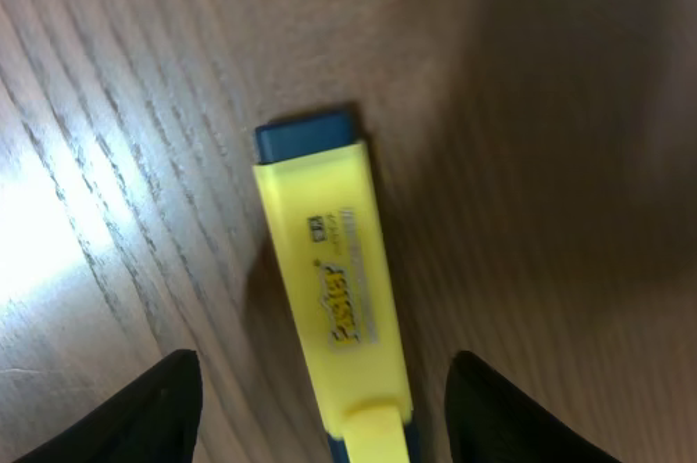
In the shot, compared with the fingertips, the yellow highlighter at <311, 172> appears higher.
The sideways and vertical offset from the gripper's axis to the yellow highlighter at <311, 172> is 0.1 centimeters to the left and 3.7 centimeters up.
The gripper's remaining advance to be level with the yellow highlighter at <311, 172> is 2.2 centimeters.
